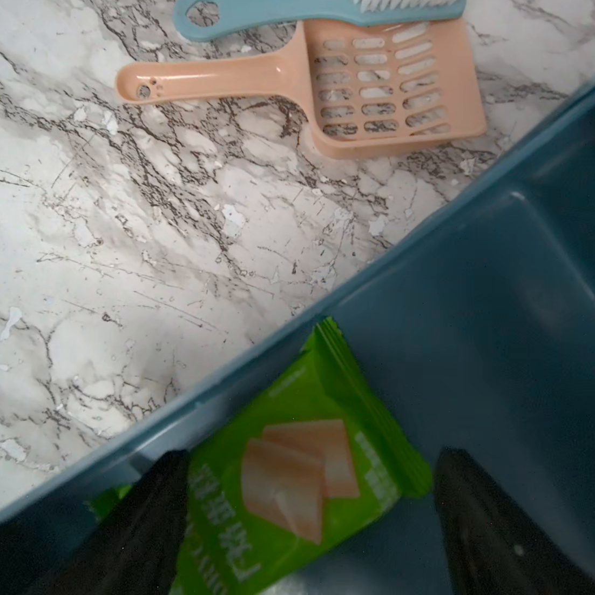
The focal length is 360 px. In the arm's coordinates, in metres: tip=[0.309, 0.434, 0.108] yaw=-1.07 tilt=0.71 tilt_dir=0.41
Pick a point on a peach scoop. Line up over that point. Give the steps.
Peach scoop: at (373, 87)
Where the gripper would land: (306, 472)
Error right in the picture ≈ 0.047 m
Error up in the picture ≈ 0.181 m
Picture right, in the arm's axes = (cos(yaw), sin(yaw)) = (cos(-1.07), sin(-1.07)) = (0.480, -0.877)
Picture up, in the arm's axes = (-sin(yaw), cos(yaw)) = (0.877, 0.480)
Move = error right * picture right + error up * picture up = 0.047 * (0.480, -0.877) + 0.181 * (0.877, 0.480) = (0.181, 0.046) m
New position = tip + move = (0.309, 0.434) + (0.181, 0.046) = (0.490, 0.480) m
Length of the move = sqrt(0.181^2 + 0.046^2) = 0.187 m
Lined up before the move (within 0.02 m)? 0.187 >= 0.02, so no
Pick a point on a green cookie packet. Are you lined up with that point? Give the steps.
Green cookie packet: at (289, 485)
Where the gripper would land: (306, 472)
Error right in the picture ≈ -0.004 m
Error up in the picture ≈ -0.003 m
Picture right, in the arm's axes = (cos(yaw), sin(yaw)) = (cos(-1.07), sin(-1.07)) = (0.480, -0.877)
Picture up, in the arm's axes = (-sin(yaw), cos(yaw)) = (0.877, 0.480)
Move = error right * picture right + error up * picture up = -0.004 * (0.480, -0.877) + (-0.003) * (0.877, 0.480) = (-0.005, 0.002) m
New position = tip + move = (0.309, 0.434) + (-0.005, 0.002) = (0.304, 0.436) m
Length of the move = sqrt((-0.005)^2 + 0.002^2) = 0.005 m
Lined up (within 0.02 m)? 0.005 < 0.02, so yes
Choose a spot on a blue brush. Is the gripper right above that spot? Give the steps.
Blue brush: at (322, 1)
Where the gripper would land: (306, 472)
Error right in the picture ≈ 0.012 m
Error up in the picture ≈ 0.208 m
Picture right, in the arm's axes = (cos(yaw), sin(yaw)) = (cos(-1.07), sin(-1.07)) = (0.480, -0.877)
Picture up, in the arm's axes = (-sin(yaw), cos(yaw)) = (0.877, 0.480)
Move = error right * picture right + error up * picture up = 0.012 * (0.480, -0.877) + 0.208 * (0.877, 0.480) = (0.188, 0.089) m
New position = tip + move = (0.309, 0.434) + (0.188, 0.089) = (0.497, 0.523) m
Length of the move = sqrt(0.188^2 + 0.089^2) = 0.208 m
Lined up (within 0.02 m)? 0.208 >= 0.02, so no
